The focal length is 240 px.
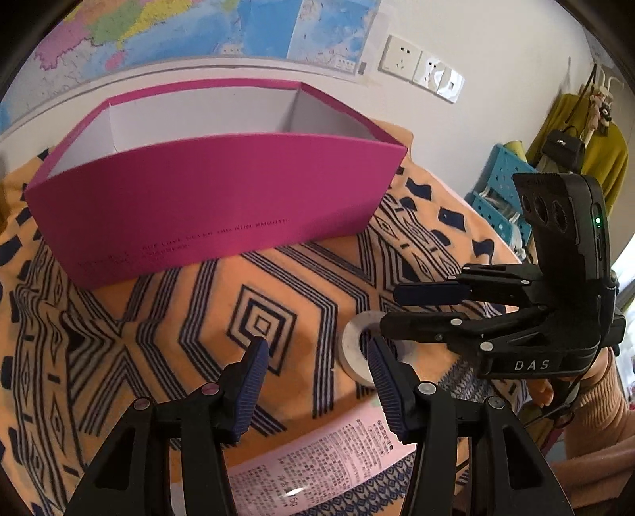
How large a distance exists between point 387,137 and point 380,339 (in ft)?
0.595

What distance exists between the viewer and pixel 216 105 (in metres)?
0.259

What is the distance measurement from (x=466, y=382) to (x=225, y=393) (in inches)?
7.36

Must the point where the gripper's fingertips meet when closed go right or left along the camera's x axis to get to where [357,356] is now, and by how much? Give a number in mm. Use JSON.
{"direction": "right", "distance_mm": 26}

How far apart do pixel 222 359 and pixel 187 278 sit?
0.237 feet

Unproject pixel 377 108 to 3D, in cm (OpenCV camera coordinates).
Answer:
(11.9, -34.5, 39.7)

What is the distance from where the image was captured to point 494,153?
62.1cm

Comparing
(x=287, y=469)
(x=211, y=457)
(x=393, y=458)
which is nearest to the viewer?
(x=211, y=457)

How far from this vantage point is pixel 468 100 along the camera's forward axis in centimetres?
42.1

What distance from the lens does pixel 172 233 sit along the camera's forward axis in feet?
0.481

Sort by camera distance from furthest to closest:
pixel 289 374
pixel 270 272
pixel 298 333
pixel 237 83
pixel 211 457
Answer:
pixel 237 83 → pixel 270 272 → pixel 298 333 → pixel 289 374 → pixel 211 457

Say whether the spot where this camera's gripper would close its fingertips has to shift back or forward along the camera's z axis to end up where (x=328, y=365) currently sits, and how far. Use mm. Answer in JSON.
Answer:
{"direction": "forward", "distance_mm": 26}

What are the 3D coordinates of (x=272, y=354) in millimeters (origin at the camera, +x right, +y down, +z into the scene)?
(-30, 49, 153)

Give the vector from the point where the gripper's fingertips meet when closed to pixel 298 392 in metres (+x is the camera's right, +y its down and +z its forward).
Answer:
(-0.012, 0.035, 0.009)

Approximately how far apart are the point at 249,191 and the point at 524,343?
186 millimetres

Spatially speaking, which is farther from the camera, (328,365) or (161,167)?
(328,365)

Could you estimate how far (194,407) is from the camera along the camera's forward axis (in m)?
0.063

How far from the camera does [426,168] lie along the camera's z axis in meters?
0.580

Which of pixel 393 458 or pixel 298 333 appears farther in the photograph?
pixel 298 333

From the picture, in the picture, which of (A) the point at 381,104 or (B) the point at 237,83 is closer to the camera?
(B) the point at 237,83

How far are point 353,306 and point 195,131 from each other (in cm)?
32.6

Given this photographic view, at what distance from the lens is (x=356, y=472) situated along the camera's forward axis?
0.323 ft

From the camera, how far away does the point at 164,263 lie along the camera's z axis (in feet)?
0.539

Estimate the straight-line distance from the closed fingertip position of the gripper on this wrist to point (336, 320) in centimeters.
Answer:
5.3

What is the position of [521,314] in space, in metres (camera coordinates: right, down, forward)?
(0.117, 0.020, 0.105)

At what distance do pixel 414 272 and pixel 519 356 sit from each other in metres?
0.157

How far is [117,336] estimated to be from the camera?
0.119 metres
